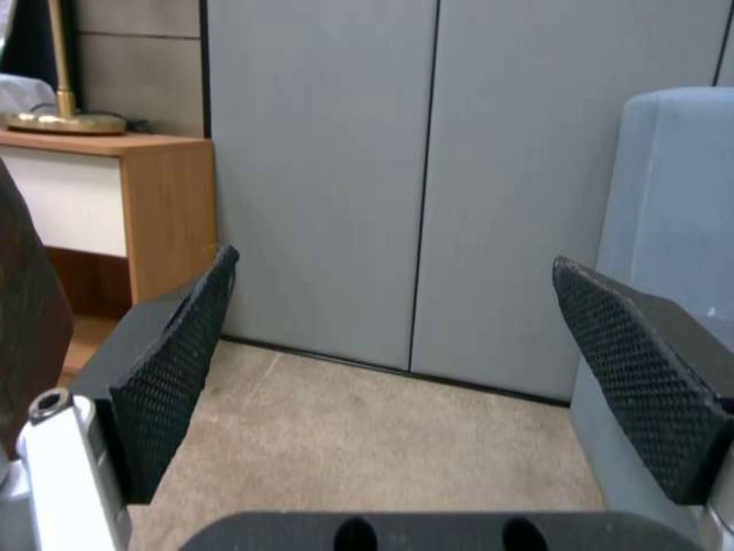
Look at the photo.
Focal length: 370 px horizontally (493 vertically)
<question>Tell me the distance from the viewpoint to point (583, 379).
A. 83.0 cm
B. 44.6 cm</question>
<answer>A</answer>
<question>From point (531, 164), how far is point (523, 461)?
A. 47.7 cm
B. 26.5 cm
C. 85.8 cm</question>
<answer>A</answer>
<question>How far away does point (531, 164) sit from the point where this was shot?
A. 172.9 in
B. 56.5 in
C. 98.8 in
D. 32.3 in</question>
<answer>D</answer>
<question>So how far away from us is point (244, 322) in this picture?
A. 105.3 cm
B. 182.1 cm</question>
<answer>A</answer>
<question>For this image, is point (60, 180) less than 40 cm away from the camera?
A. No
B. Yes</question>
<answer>A</answer>
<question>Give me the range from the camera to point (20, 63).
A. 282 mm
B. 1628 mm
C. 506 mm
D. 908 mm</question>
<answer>D</answer>
